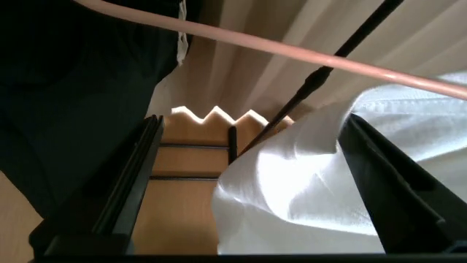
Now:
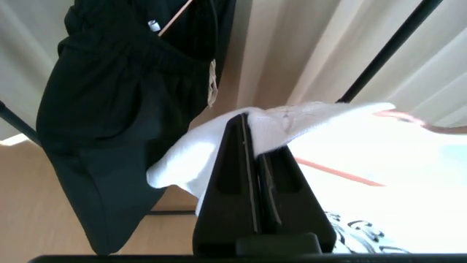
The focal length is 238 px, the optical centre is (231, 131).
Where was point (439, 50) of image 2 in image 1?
[421, 23]
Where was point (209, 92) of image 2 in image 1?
[179, 46]
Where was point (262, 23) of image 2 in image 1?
out of view
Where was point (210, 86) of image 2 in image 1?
[180, 39]
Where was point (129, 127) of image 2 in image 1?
[67, 74]
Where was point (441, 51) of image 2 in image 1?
[422, 25]
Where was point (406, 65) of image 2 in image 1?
[386, 37]
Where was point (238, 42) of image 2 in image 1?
out of view
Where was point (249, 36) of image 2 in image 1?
out of view
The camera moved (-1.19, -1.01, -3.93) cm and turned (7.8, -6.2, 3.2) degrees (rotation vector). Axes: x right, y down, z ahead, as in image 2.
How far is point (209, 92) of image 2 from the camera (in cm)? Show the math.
Same point in image 1: (179, 46)
Lens distortion: small
Without the rotation = (179, 46) rotated by (-7.8, 6.2, -3.2) degrees = (203, 84)
Parallax in y = 84 - 92 = -8 px, too small to triangulate
Depth ≈ 45.4 cm
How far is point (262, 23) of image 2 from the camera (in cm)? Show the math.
Same point in image 1: out of view, so can't triangulate
Depth ≈ 59.2 cm
